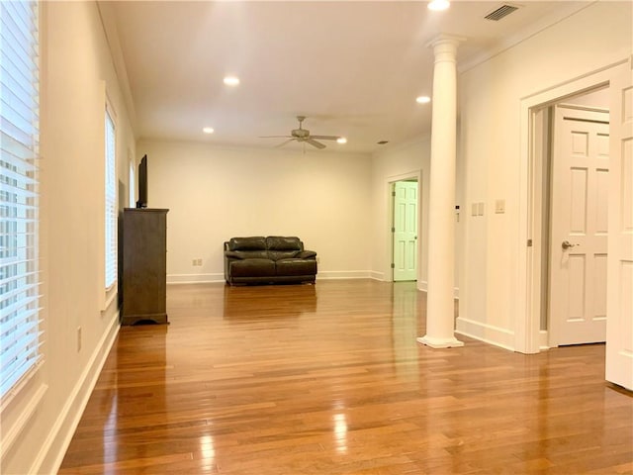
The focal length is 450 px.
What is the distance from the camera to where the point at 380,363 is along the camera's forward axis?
131 inches

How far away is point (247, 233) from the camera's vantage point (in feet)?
29.2

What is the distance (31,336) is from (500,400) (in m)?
2.40

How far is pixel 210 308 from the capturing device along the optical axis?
568cm

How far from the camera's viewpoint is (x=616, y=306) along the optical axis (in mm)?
2875

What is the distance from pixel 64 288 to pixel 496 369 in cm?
279

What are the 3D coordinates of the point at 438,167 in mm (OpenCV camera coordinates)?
(1053, -601, 3893)

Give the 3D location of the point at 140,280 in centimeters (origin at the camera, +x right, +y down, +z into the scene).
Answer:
(-179, 44, 460)

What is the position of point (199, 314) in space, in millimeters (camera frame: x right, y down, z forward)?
(-1368, 895, 5270)

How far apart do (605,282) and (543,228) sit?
855mm

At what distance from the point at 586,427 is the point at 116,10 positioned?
4.06 meters

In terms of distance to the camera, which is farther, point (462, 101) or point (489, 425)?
point (462, 101)

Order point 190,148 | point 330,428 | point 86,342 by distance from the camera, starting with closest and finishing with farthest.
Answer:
1. point 330,428
2. point 86,342
3. point 190,148

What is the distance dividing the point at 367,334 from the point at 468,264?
116 cm

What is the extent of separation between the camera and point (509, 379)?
119 inches

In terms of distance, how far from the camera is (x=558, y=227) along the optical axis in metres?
3.85

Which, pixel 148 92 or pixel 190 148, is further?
pixel 190 148

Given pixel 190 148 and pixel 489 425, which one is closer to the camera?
pixel 489 425

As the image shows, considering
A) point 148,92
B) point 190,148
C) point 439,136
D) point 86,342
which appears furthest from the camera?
point 190,148

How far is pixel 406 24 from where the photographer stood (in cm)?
357

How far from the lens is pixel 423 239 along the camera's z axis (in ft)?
25.6

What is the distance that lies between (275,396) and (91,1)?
8.94 ft

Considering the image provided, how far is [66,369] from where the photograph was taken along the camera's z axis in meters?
2.13
